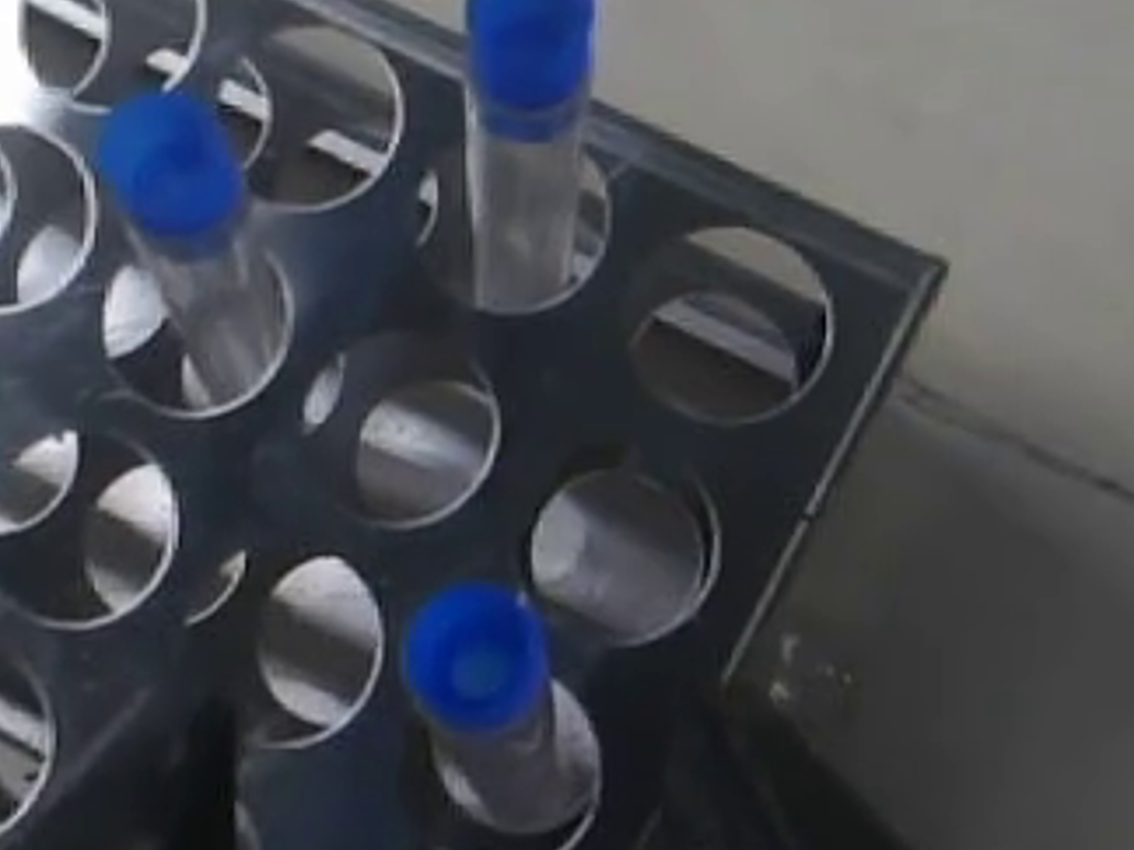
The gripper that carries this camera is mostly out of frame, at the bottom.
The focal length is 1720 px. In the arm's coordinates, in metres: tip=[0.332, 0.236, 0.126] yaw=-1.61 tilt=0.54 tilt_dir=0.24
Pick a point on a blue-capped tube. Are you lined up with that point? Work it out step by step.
Blue-capped tube: at (530, 5)
Going straight down, the gripper lands at: (513, 768)
Gap right in the image ≈ 0.002 m
Gap up in the image ≈ 0.067 m
Image right, in the arm's axes = (cos(yaw), sin(yaw)) = (cos(-1.61), sin(-1.61)) = (-0.039, -0.999)
Image up, in the arm's axes = (-sin(yaw), cos(yaw)) = (0.999, -0.039)
Move = gap right · image right + gap up · image up = 0.002 · (-0.039, -0.999) + 0.067 · (0.999, -0.039) = (0.067, -0.005) m
Target = tip + move = (0.332, 0.236) + (0.067, -0.005) = (0.399, 0.231) m
Distance to move = √(0.067² + (-0.005)²) = 0.067 m
Lined up (within 0.02 m)? 0.067 ≥ 0.02, so no
